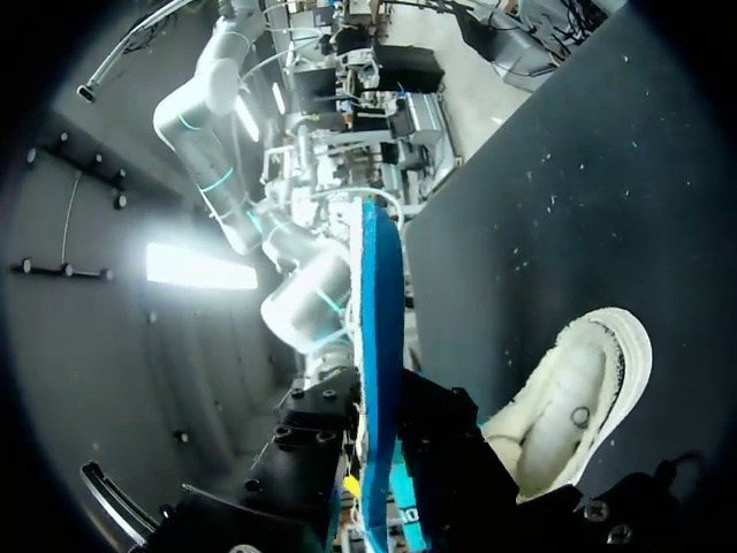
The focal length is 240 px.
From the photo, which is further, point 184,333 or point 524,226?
point 184,333

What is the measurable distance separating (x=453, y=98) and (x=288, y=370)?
598.5 cm

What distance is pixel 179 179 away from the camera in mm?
2157

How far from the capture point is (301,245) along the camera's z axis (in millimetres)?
422

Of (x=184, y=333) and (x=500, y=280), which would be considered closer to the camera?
(x=500, y=280)

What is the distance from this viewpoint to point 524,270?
21.6 centimetres

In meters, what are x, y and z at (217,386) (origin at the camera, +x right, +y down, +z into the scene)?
(-2.473, 1.604, 2.980)

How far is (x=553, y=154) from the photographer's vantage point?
14.1 centimetres

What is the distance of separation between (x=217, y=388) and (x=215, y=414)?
417mm

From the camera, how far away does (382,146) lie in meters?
2.18

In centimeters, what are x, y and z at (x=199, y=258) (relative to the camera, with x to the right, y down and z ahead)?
(-186.5, -26.7, 209.6)

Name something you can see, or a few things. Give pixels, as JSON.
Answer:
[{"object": "shoe", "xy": [570, 398]}]

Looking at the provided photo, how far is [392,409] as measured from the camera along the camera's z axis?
0.07m

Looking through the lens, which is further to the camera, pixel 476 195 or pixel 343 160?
pixel 343 160

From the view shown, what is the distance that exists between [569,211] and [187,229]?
11.974 feet

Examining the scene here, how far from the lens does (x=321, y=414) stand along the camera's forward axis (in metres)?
0.07

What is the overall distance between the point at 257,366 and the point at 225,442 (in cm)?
190.7

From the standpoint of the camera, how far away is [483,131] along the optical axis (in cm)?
119.4
